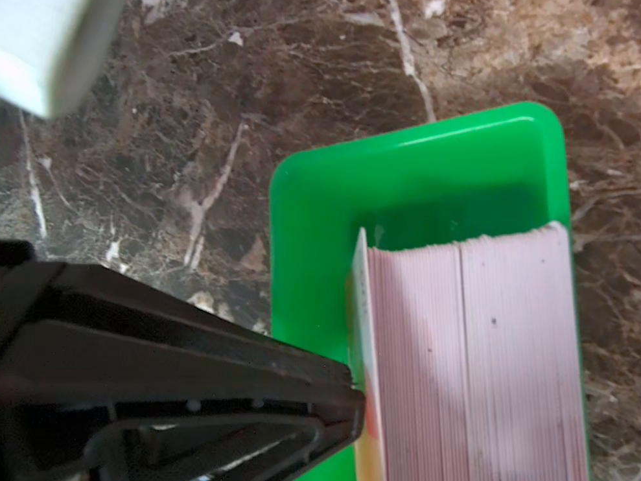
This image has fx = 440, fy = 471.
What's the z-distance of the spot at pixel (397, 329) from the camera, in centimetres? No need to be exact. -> about 12 cm
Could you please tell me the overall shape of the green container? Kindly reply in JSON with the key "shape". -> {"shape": "rectangular with rounded corners"}
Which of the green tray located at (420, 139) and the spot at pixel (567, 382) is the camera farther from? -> the green tray located at (420, 139)
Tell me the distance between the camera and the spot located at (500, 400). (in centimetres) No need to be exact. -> about 10 cm
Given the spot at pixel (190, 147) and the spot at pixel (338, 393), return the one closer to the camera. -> the spot at pixel (338, 393)
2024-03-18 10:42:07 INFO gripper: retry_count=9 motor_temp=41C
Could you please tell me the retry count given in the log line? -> The retry count is 9.
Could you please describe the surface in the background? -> It is a brown, marble-like surface with pale veins.
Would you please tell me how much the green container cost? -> I'm sorry, but I can't tell its price from the photo.
